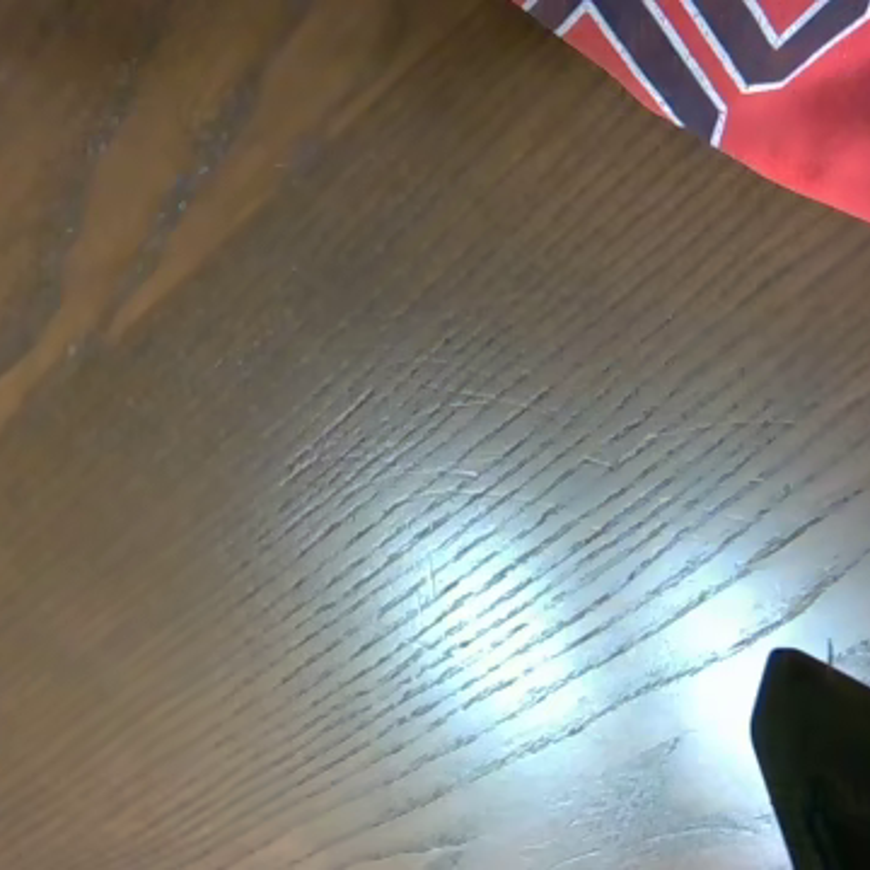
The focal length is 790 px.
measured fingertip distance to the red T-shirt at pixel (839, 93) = 15.1 centimeters
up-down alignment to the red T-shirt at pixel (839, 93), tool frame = up 6.8 centimeters
